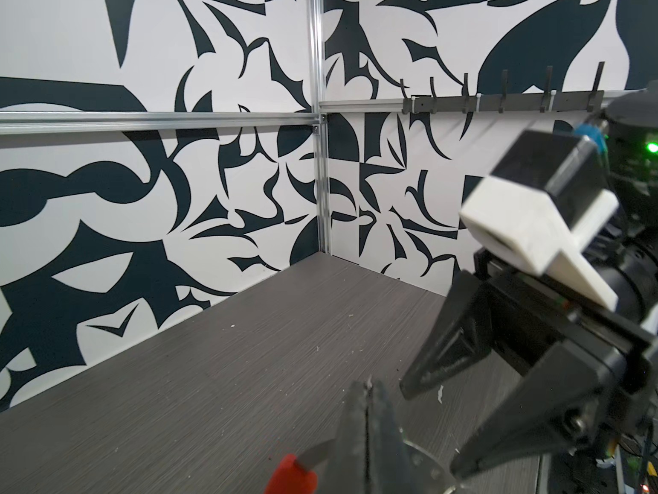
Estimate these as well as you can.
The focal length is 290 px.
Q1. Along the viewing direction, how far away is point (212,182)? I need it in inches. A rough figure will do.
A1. It's roughly 29 in from the lens.

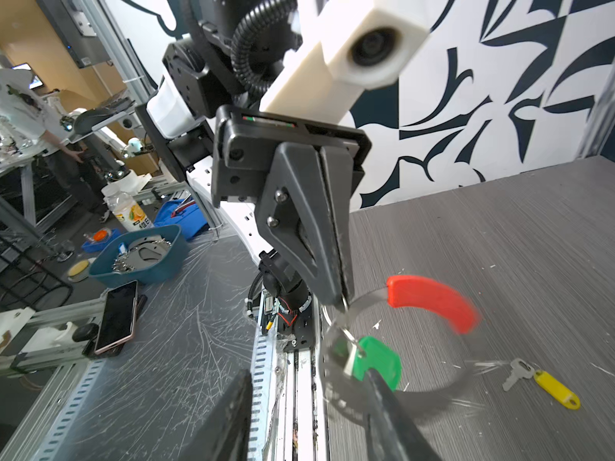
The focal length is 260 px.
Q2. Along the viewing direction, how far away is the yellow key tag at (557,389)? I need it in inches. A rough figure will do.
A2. It's roughly 13 in from the lens.

